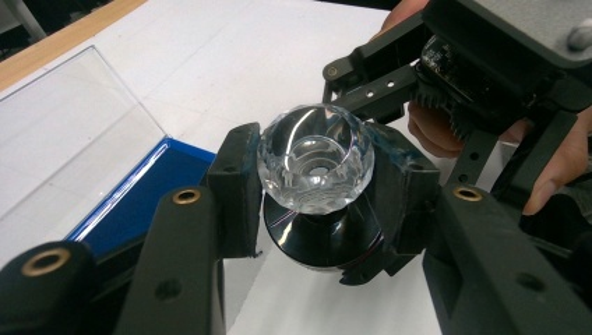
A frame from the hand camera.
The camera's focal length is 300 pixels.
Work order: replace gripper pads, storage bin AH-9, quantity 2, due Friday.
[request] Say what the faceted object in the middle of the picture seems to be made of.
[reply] It seems to be made of clear glass or crystal.
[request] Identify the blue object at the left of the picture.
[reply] It looks like a shallow blue tray or box with a clear lid.
[request] Checking: how far is the faceted crystal knob seen at (317, 164) from my camera right now, in metres?
[reply] 0.093 m
[request] need width of the faceted crystal knob seen at (317, 164)
Use metres.
[reply] 0.036 m
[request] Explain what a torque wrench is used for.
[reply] It is used to tighten a fastener to a set torque.
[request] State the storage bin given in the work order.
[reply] AH-9
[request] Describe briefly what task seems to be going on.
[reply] Gripping a clear faceted object
